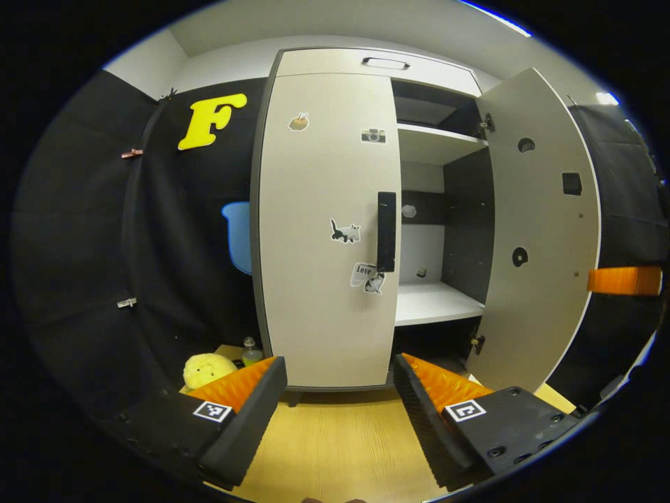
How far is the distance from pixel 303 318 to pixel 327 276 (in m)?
0.111

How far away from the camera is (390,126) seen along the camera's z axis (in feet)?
1.214

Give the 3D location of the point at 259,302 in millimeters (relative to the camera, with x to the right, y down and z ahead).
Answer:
(-151, 114, 417)

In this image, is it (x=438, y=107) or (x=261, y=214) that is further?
(x=438, y=107)

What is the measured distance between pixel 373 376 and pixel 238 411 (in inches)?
19.10

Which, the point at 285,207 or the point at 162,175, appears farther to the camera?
the point at 162,175

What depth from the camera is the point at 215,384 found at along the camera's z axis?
3.52 inches

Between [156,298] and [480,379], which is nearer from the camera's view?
[480,379]

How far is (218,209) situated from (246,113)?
20.06 inches

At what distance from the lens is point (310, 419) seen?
478 mm

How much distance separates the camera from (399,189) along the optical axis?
0.388 meters

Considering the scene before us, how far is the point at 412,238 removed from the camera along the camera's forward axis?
70.3 cm

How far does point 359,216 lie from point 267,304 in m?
0.261

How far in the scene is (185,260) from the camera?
2.651 feet

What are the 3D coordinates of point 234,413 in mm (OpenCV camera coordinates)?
(-45, 81, 66)

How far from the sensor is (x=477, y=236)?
50.7 cm

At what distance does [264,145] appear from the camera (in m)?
0.370

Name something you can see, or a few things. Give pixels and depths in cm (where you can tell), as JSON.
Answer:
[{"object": "handle", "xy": [386, 63]}, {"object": "small bottle", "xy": [251, 351], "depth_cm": 57.6}, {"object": "yellow plush toy", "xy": [208, 369], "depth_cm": 51.7}]
